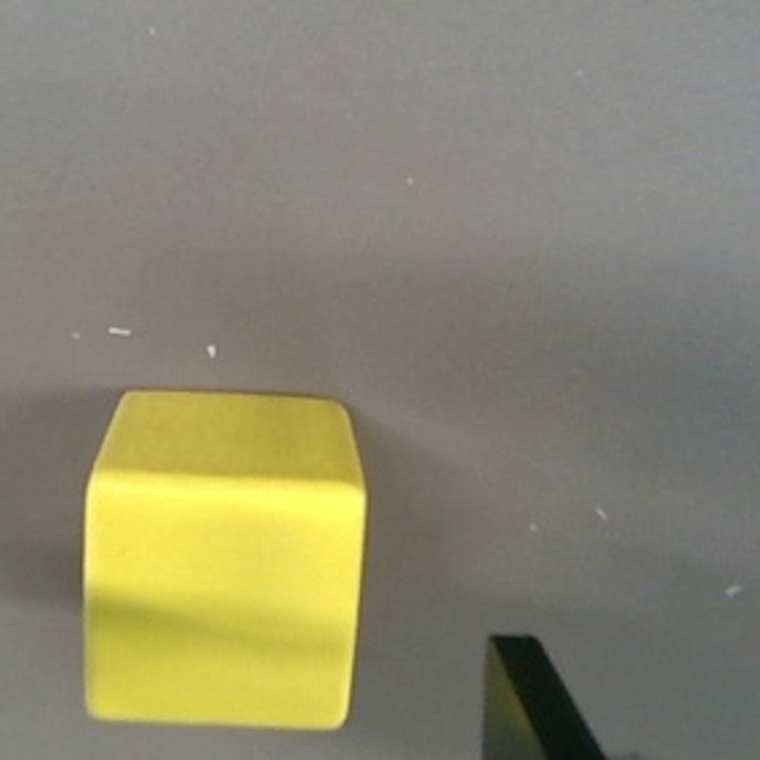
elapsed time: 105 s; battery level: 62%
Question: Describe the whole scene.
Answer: A yellow block with rounded edges sits on a plain grey surface at the lower left. A dark, angular piece, probably part of the gripper, pokes in from the bottom edge. A few tiny pale specks are scattered over the surface, and soft shadows fall across it.

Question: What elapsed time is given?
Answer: 105 s

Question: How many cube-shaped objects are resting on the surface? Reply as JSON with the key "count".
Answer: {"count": 1}

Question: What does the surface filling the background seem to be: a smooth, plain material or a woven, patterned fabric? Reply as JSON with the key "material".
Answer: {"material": "smooth, plain material"}

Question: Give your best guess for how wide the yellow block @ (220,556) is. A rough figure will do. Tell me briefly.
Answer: Close to 50 millimeters.

